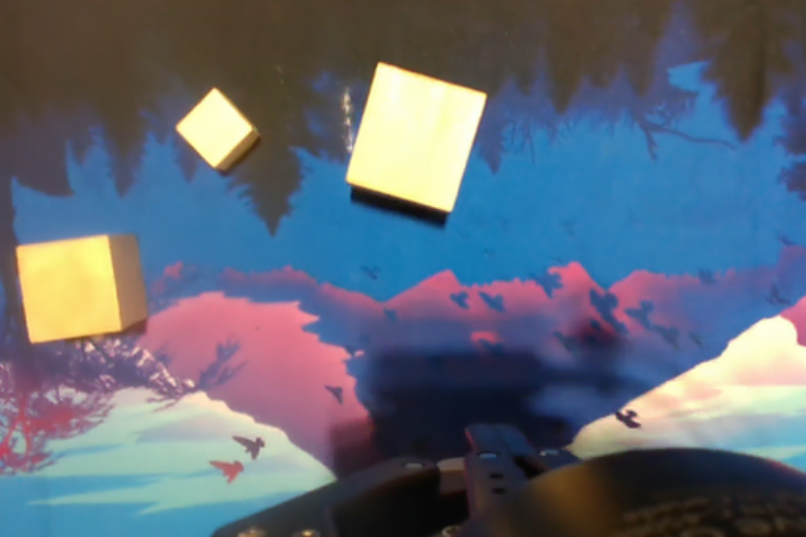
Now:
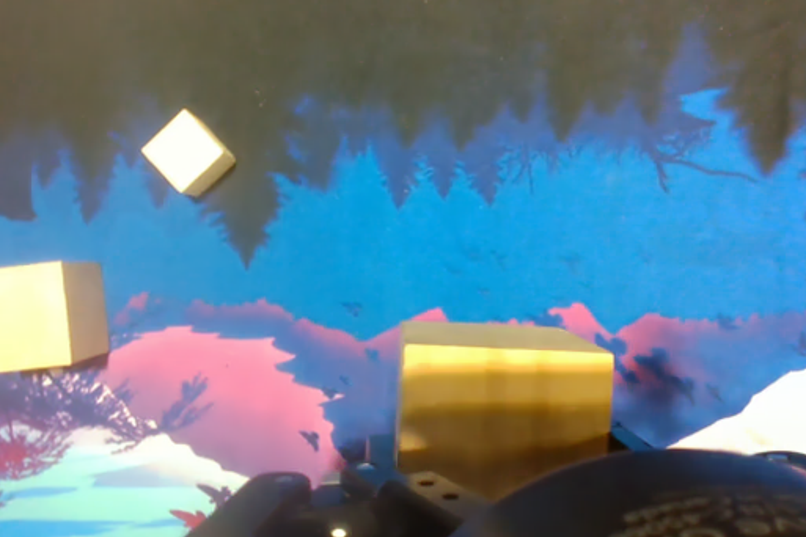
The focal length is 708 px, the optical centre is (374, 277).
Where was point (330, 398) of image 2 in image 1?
[352, 355]
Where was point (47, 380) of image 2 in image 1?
[90, 346]
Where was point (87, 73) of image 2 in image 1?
[114, 54]
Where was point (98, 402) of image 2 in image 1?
[139, 365]
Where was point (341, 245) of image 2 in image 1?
[360, 214]
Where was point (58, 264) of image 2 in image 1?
[105, 238]
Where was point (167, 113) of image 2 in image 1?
[196, 92]
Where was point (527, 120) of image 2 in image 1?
[529, 93]
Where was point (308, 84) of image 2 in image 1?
[325, 62]
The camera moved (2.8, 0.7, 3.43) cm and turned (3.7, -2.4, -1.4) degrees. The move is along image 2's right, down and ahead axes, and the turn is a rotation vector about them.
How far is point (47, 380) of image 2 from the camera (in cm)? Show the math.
Match in image 1: (90, 346)
Lens distortion: small
Corrected for the turn = (90, 346) rotated by (-3.7, 2.4, 1.4) degrees = (120, 384)
Disparity in x = 120 − 47 = 73 px
Pixels from centre = 120 − 374 = -254 px
Depth = (focal length × move right − pixels from centre × move ahead) / disparity = (708 × 2.8 − (-254) × 3.43) / 73 = (1982.4 − (-871.22)) / 73 = 2853.62 / 73 = 39.1 cm
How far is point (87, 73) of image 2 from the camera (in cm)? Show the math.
Match in image 1: (114, 54)
Lens distortion: small
Corrected for the turn = (114, 54) rotated by (-3.7, 2.4, 1.4) degrees = (156, 100)
Disparity in x = 156 − 87 = 69 px
Pixels from centre = 156 − 374 = -218 px
Depth = (focal length × move right − pixels from centre × move ahead) / disparity = (708 × 2.8 − (-218) × 3.43) / 69 = (1982.4 − (-747.74)) / 69 = 2730.14 / 69 = 39.6 cm
